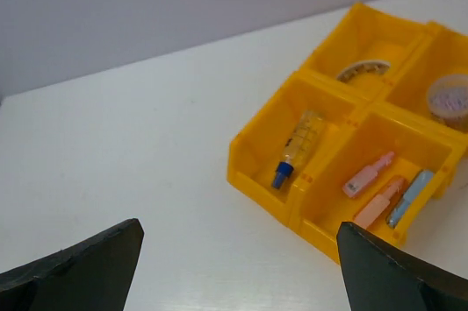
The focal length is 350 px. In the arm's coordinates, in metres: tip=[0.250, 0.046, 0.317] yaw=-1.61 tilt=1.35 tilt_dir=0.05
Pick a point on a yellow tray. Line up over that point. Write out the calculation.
Yellow tray: pixel (377, 114)
Going straight down, the gripper lands at: (339, 310)
Offset right in the picture ≈ 0.078 m
Offset up in the picture ≈ 0.208 m
Picture right, in the arm's axes = (cos(yaw), sin(yaw)) = (cos(-1.61), sin(-1.61)) = (-0.039, -0.999)
Picture up, in the arm's axes = (-sin(yaw), cos(yaw)) = (0.999, -0.039)
Move = offset right × picture right + offset up × picture up = 0.078 × (-0.039, -0.999) + 0.208 × (0.999, -0.039) = (0.205, -0.086) m
New position = tip + move = (0.250, 0.046) + (0.205, -0.086) = (0.455, -0.040) m
Length of the move = √(0.205² + (-0.086)²) = 0.222 m
Lined up before moving (within 0.02 m)? 0.222 ≥ 0.02, so no
